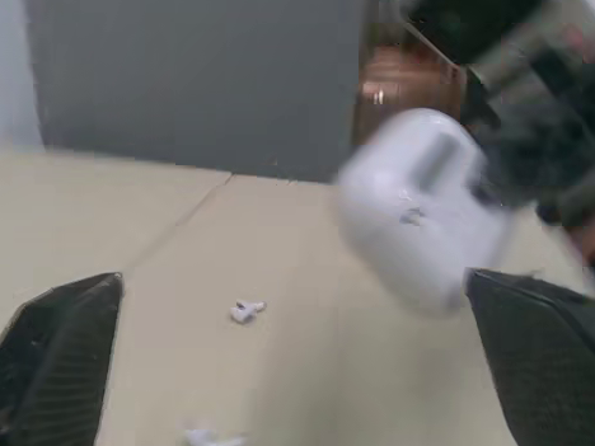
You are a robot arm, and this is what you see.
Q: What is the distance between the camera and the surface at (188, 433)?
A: 0.244 m.
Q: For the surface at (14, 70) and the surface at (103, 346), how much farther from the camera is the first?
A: 0.666 m.
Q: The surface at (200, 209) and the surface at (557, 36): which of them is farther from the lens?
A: The surface at (200, 209).
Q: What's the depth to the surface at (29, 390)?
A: 0.057 m.
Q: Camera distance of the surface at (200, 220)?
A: 0.494 m.
